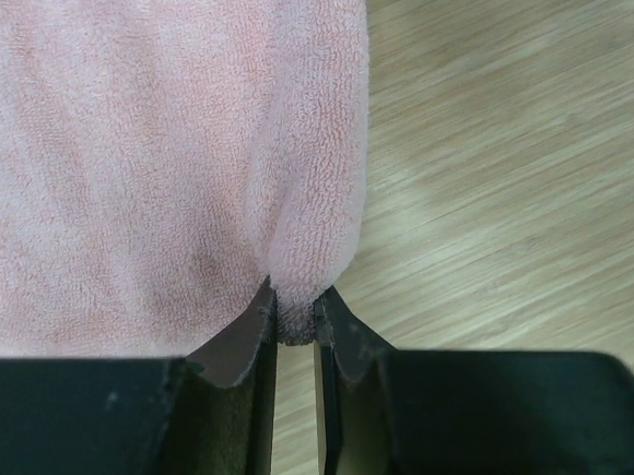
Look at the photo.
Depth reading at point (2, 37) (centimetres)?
14.5 cm
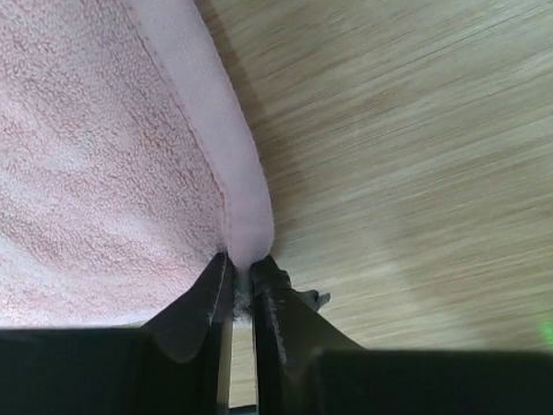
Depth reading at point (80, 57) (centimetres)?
10.8 cm
